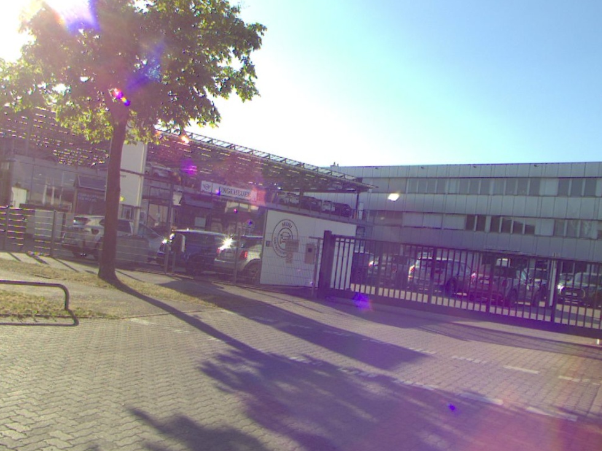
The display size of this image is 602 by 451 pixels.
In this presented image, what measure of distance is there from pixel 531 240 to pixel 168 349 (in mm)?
55211

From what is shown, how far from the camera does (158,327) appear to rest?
30.2ft

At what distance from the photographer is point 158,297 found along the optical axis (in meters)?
12.8

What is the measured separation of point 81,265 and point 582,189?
48.8 m

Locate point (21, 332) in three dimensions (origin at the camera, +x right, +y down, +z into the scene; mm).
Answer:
(-3690, 1365, 7824)

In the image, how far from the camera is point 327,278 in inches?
603

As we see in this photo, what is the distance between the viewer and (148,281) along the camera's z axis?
52.5 feet

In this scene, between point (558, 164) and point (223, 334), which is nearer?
point (223, 334)

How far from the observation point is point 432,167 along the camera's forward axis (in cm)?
6588

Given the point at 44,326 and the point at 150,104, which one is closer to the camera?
the point at 44,326

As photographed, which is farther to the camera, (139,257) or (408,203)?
(408,203)

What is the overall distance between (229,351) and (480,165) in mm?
57730

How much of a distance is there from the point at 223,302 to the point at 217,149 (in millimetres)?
36840

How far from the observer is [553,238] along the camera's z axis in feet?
185

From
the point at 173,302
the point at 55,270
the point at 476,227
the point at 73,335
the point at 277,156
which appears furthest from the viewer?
the point at 476,227

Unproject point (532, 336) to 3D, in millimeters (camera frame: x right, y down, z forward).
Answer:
(4855, 2253, 12779)

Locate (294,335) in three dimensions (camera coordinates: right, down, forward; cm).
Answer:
(-11, 173, 971)

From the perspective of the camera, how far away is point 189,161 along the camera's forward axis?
54.2m

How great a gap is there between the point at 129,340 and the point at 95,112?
350 inches

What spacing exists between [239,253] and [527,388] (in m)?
11.1

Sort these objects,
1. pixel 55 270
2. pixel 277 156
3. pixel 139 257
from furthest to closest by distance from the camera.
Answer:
pixel 277 156
pixel 139 257
pixel 55 270

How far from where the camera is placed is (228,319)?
1071 cm

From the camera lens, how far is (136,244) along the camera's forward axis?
20.9 meters
